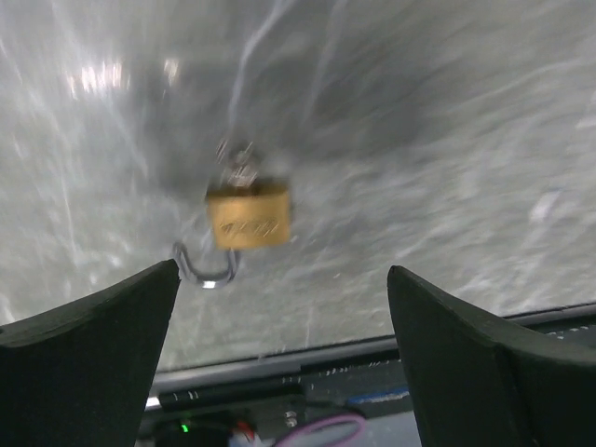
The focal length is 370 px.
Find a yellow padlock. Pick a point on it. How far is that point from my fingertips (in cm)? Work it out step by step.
Where the fingertips would meet: at (282, 269), depth: about 14.9 cm
Yellow padlock: at (249, 216), depth: about 16.9 cm
Forward = object depth - fingertip depth = 16.9 - 14.9 = 2.0 cm
Right of the fingertips: about -1.6 cm
Down from the fingertips: about -2.2 cm
Total distance = sqrt(forward^2 + right^2 + down^2) = sqrt(2.0^2 + (-1.6)^2 + (-2.2)^2) = 3.4 cm
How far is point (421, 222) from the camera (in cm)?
20.5
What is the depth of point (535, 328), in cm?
32.3
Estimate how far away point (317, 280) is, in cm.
22.6
